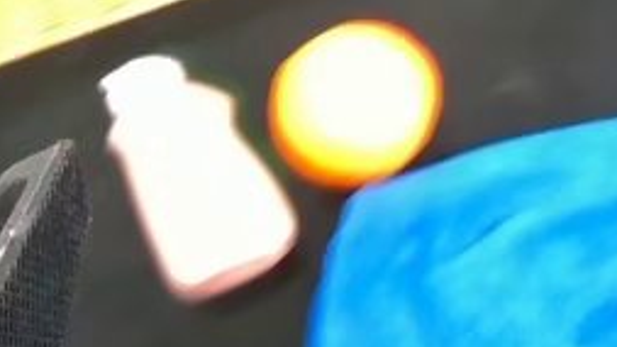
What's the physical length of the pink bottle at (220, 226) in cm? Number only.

11.6

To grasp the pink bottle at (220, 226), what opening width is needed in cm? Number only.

5.6

